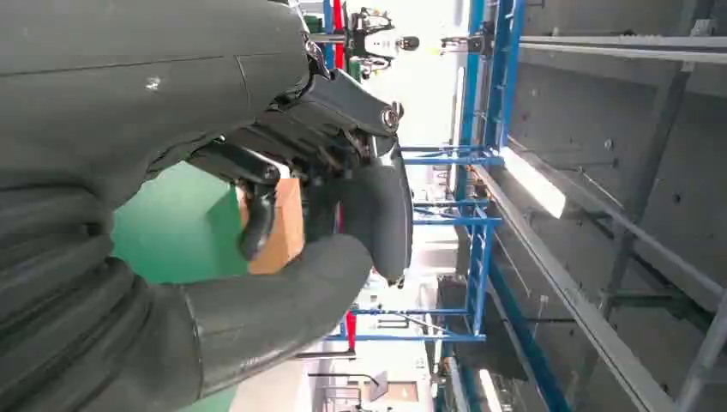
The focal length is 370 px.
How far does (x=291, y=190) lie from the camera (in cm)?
99.3
